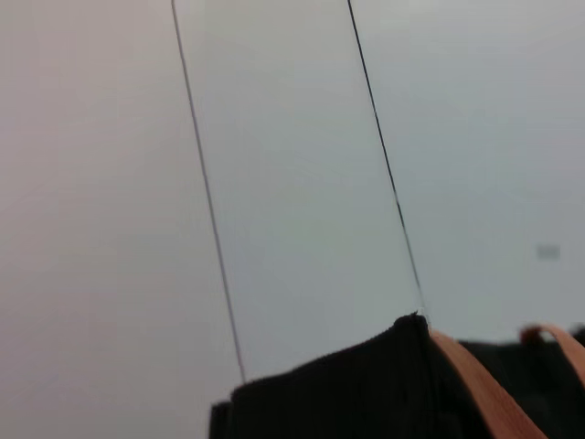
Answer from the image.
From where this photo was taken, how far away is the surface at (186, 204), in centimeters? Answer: Around 60.7 cm.
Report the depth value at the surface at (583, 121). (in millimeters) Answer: 784 mm.
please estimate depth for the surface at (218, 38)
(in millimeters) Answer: The surface at (218, 38) sits about 717 mm away.
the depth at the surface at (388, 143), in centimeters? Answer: Somewhere near 92.6 cm.
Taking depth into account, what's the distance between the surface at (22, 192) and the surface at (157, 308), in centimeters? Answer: They're about 16.4 cm apart.
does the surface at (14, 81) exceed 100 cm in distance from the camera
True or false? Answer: False.
